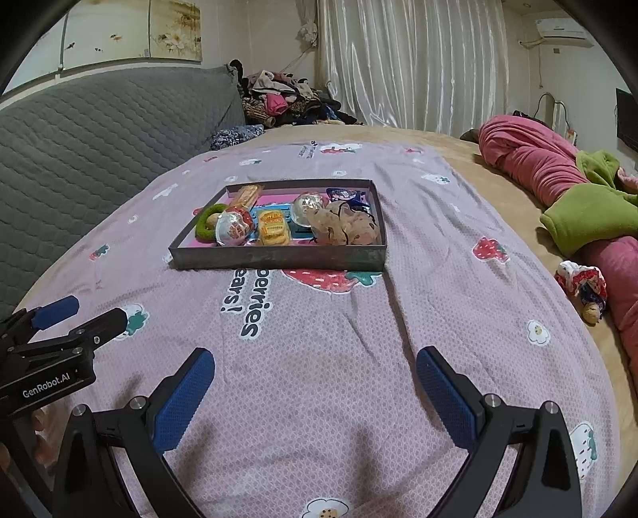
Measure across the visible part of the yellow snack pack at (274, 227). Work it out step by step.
Physical size ≈ 4.3 cm
Endpoints: (257, 227), (288, 227)
Size in pixels = 288 − 257 = 31 px
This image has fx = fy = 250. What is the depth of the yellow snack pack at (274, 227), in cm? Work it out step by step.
Depth = focal length × physical size ÷ size in pixels = 250 × 4.3 ÷ 31 = 34.7 cm
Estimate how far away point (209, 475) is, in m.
0.115
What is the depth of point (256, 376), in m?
0.184
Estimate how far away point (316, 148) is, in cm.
76.4
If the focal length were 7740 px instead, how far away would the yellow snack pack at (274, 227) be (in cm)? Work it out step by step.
Depth = focal length × physical size ÷ size in pixels = 7740 × 4.3 ÷ 31 = 1073.6 cm
